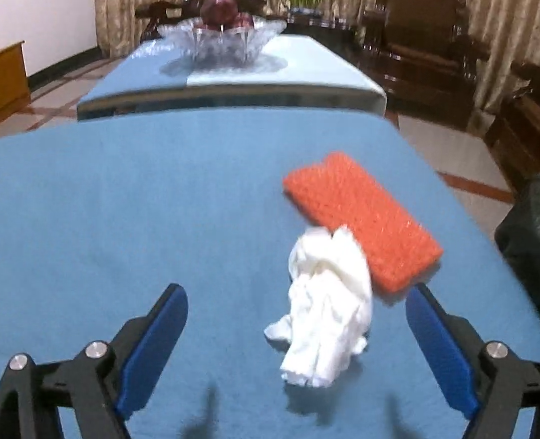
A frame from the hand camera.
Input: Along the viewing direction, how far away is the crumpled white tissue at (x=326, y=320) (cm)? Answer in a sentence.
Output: Looking through the camera, the crumpled white tissue at (x=326, y=320) is about 13.3 cm away.
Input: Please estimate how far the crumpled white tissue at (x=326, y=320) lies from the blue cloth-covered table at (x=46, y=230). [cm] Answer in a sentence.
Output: The actual distance between the crumpled white tissue at (x=326, y=320) and the blue cloth-covered table at (x=46, y=230) is close to 24.6 cm.
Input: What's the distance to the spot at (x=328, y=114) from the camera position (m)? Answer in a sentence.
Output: The estimated depth of the spot at (x=328, y=114) from the camera is 0.400 m.
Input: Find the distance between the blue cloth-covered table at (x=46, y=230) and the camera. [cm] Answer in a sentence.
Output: The camera sees the blue cloth-covered table at (x=46, y=230) at a depth of 22.3 cm.
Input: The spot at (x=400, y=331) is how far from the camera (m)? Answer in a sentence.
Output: The distance between the lens and the spot at (x=400, y=331) is 0.168 m.
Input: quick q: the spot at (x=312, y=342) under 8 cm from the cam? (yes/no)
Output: no
